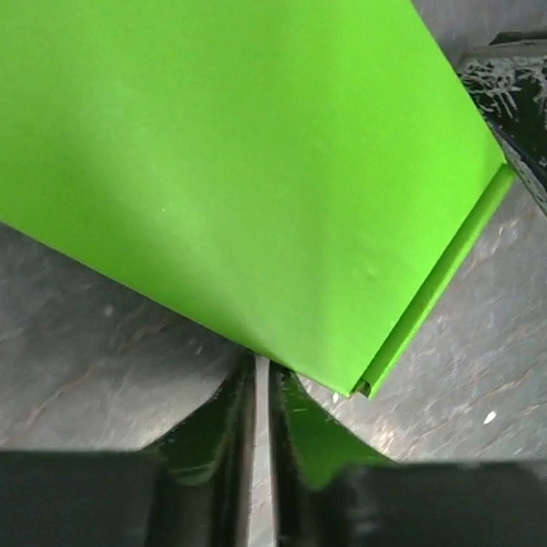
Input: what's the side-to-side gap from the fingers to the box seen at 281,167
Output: right 0.2 inches
